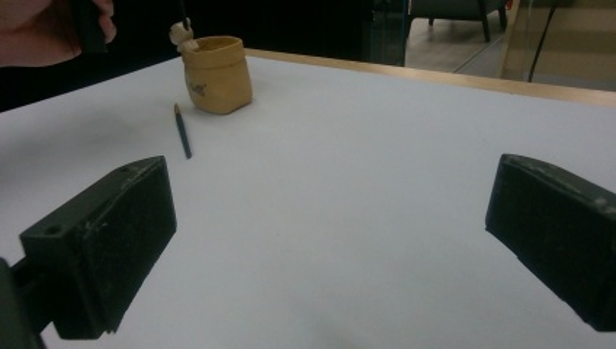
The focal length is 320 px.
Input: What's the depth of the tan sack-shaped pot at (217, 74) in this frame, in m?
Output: 0.361 metres
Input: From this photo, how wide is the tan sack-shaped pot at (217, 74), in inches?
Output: 3.0 inches
